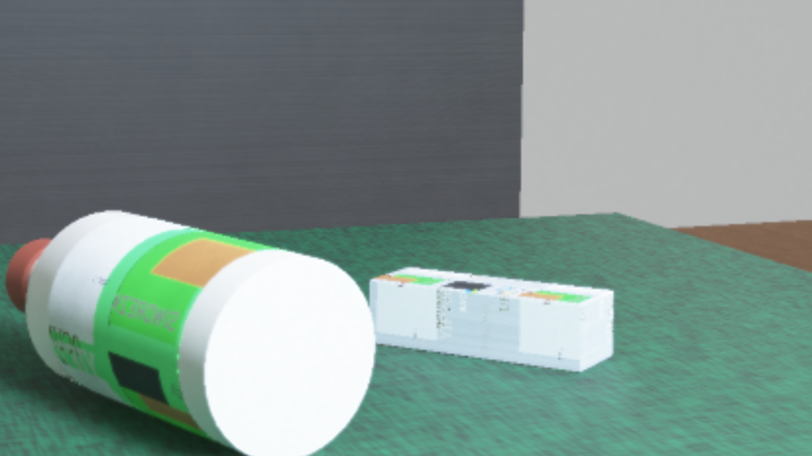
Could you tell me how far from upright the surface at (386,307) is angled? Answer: 0°.
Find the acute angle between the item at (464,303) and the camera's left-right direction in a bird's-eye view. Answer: 30°.
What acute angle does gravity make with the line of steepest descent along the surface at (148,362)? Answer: 5°.
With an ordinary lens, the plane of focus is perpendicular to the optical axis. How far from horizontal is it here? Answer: 81°.
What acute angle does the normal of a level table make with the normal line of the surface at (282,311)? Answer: 90°.
